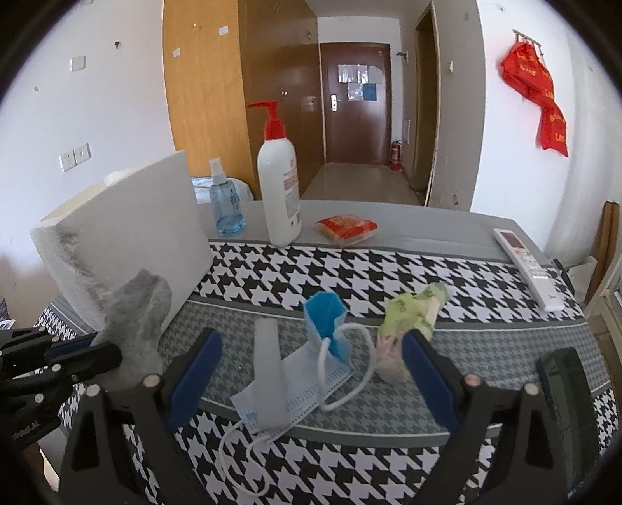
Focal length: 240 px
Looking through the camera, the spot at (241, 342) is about 0.2 metres away.
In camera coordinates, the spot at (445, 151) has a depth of 1.4 metres.
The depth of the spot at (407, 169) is 2.7 metres.
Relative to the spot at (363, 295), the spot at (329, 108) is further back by 2.8 metres.
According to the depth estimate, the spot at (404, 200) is 2.3 metres from the camera.
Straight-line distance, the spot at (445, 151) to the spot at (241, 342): 1.8 metres.
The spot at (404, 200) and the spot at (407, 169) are 0.8 metres apart.
